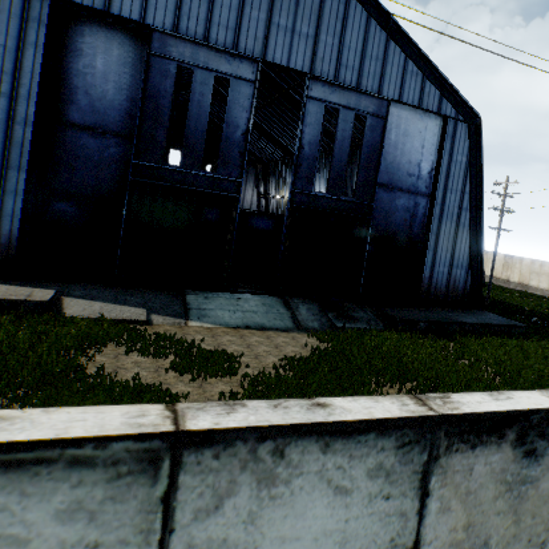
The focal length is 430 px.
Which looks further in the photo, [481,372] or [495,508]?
[481,372]

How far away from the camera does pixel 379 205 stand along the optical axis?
21521mm

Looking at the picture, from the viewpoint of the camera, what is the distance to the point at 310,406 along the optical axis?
1972 millimetres

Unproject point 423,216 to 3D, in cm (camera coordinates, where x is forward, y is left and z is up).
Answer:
(2246, -827, 326)

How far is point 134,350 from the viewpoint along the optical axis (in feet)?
43.1

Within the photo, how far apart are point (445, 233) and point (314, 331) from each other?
1078 cm

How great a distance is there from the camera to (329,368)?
13.0 meters

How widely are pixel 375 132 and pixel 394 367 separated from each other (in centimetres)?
1254

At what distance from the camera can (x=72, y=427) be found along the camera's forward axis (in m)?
1.61

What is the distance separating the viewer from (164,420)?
67.5 inches

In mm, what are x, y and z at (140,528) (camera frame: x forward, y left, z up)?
(1688, 462, -890)

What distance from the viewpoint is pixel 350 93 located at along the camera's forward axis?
19744mm

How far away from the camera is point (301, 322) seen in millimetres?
18259

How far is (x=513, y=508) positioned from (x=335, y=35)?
2120 centimetres

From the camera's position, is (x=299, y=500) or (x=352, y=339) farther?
(x=352, y=339)

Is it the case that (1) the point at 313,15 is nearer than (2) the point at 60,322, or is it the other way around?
(2) the point at 60,322

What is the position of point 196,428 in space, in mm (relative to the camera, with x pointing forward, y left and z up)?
(1683, 276, -556)

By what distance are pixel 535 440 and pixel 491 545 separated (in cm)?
59

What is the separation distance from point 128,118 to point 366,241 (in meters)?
12.4

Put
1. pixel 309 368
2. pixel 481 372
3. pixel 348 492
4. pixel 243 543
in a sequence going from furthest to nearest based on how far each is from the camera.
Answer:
1. pixel 481 372
2. pixel 309 368
3. pixel 348 492
4. pixel 243 543

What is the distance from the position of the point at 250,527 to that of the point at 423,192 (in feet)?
74.4

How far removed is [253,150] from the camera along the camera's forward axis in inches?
2375

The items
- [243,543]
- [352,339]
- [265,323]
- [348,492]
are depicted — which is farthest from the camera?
[265,323]
